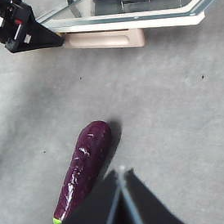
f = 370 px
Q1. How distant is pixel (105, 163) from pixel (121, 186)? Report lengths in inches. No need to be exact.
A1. 16 inches.

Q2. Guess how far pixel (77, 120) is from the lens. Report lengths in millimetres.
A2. 586 millimetres.

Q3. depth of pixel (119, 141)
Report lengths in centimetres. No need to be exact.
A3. 53 centimetres.

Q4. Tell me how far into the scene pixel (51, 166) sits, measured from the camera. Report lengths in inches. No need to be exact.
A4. 23 inches.

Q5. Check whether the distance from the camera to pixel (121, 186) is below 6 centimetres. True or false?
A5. False.

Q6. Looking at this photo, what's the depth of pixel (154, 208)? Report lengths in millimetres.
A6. 98 millimetres.

